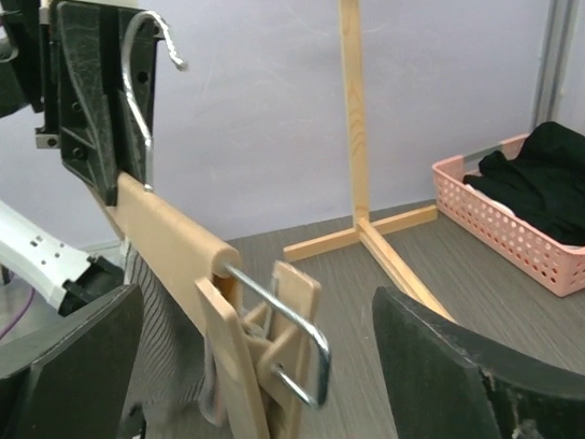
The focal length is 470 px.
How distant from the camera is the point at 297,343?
0.12 metres

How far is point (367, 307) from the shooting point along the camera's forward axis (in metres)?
0.66

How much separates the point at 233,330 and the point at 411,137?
80.9 centimetres

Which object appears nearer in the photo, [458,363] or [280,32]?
[458,363]

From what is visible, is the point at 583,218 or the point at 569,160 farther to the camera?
the point at 569,160

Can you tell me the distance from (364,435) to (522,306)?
283 millimetres

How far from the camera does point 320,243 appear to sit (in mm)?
767

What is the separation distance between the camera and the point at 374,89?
808mm

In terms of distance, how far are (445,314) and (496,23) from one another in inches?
19.49

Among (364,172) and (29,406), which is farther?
(364,172)

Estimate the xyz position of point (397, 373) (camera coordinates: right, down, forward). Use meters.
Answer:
(0.028, 0.041, 0.124)

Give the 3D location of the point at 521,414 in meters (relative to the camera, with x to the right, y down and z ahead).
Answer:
(0.032, 0.028, 0.067)

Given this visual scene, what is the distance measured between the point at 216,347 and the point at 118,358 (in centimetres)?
2.7

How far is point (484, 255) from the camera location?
716mm

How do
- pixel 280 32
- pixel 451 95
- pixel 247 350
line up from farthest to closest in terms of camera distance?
pixel 451 95 → pixel 280 32 → pixel 247 350

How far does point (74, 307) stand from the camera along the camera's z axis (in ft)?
1.71

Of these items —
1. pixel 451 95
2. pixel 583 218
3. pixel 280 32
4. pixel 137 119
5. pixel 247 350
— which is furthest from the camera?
pixel 451 95

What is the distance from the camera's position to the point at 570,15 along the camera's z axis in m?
0.77

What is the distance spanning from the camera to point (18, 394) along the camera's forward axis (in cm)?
7.2

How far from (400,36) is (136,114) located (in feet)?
1.98

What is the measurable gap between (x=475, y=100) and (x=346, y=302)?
450 mm

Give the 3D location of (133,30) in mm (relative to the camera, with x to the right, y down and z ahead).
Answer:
(-98, -116, 284)

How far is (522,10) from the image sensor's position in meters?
0.78
